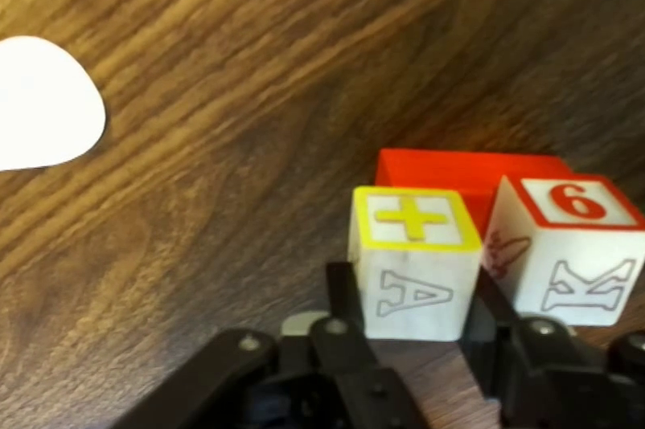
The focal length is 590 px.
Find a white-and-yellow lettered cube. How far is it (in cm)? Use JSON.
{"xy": [414, 242], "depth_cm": 14.4}
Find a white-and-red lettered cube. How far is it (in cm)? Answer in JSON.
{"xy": [568, 238], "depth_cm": 14.2}
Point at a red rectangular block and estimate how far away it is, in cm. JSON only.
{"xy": [410, 167], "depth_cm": 18.1}
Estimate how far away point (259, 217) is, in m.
0.207
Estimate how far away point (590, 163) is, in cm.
19.7
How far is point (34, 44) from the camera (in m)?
0.166
